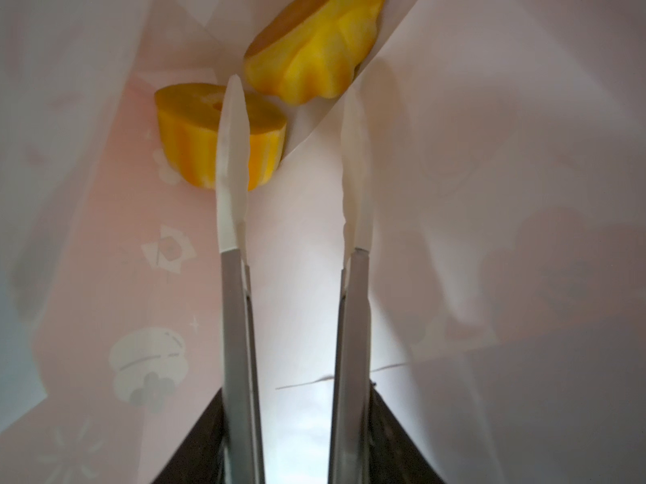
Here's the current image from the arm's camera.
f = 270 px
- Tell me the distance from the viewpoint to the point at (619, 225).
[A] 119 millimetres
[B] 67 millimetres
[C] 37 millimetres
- A
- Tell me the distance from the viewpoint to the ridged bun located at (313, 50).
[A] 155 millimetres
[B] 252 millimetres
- A
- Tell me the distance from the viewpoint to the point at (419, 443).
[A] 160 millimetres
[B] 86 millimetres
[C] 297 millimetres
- A
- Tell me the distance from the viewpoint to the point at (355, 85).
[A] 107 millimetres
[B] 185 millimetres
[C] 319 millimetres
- B
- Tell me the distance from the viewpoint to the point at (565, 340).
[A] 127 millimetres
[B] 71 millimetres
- A
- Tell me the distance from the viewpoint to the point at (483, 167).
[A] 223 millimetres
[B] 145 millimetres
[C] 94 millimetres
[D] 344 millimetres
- B
